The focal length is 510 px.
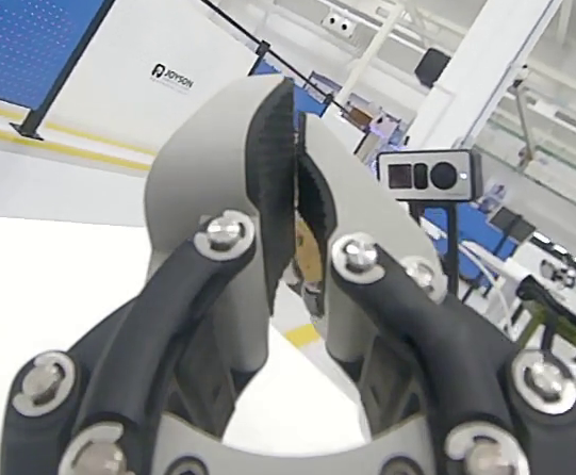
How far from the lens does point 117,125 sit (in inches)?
118.91

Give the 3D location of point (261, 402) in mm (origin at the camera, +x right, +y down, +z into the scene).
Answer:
(-29, 181, 620)

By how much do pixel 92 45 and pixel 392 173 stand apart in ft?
8.553

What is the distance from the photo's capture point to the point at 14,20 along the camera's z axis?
214.3 centimetres

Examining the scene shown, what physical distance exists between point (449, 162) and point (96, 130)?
9.625ft

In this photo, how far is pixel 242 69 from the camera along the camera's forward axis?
356.0cm

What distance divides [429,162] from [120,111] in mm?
2930

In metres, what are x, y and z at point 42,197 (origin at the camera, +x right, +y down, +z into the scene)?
(-0.995, -0.160, 2.098)

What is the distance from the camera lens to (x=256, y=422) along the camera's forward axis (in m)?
0.583

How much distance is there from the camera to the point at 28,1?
2123 millimetres

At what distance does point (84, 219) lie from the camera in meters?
2.154

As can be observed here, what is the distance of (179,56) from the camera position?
302.8 centimetres

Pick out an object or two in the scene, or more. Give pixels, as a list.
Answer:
- key (307, 250)

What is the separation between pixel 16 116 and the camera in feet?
8.174
